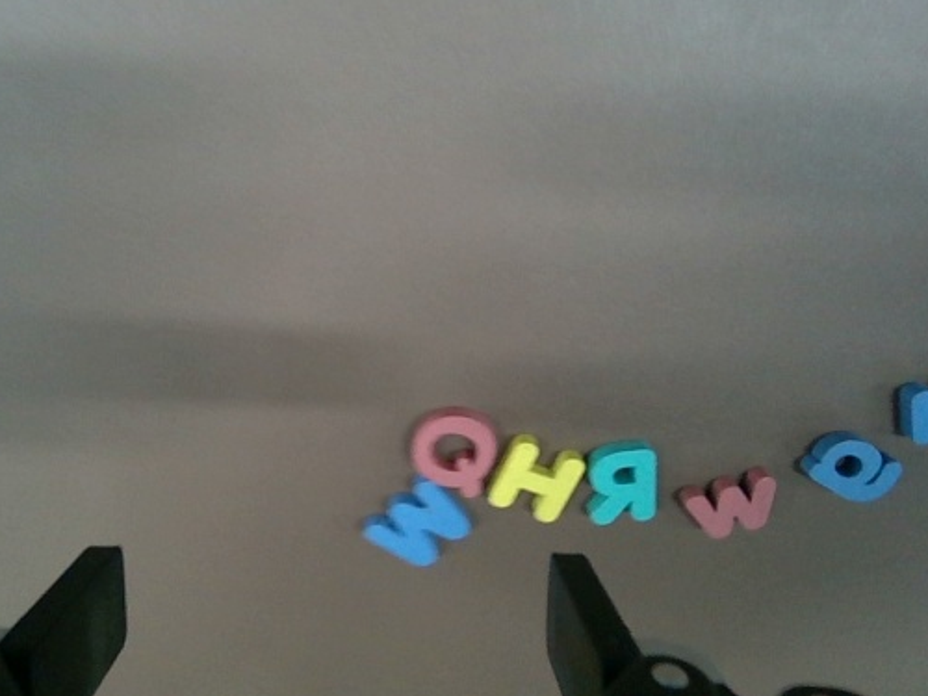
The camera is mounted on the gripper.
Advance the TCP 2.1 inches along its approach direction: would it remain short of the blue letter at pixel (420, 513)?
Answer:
Yes.
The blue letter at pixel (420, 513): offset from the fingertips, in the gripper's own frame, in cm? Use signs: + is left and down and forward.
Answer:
[-2.6, 3.0, 12.9]
